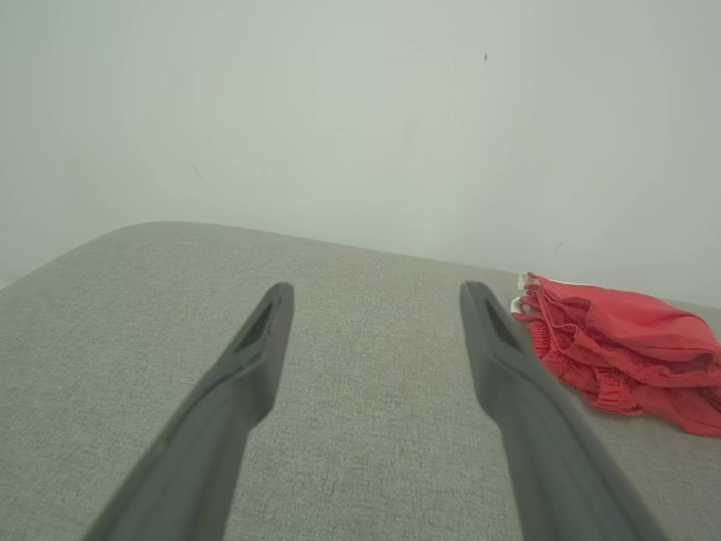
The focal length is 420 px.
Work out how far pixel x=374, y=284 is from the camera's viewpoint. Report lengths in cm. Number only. 41.3
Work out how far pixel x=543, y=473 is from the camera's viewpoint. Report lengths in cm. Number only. 6.2
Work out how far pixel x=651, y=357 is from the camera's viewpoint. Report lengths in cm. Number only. 26.6
